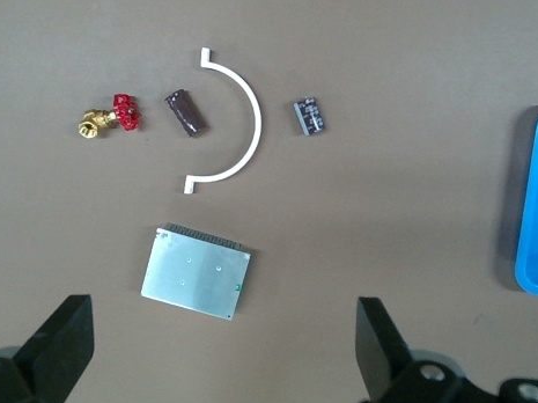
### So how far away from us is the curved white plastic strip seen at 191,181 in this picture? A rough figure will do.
61 cm

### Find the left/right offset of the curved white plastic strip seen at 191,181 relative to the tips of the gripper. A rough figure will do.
left: 7 cm

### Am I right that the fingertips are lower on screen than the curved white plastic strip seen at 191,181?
yes

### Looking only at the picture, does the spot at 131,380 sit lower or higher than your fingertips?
lower

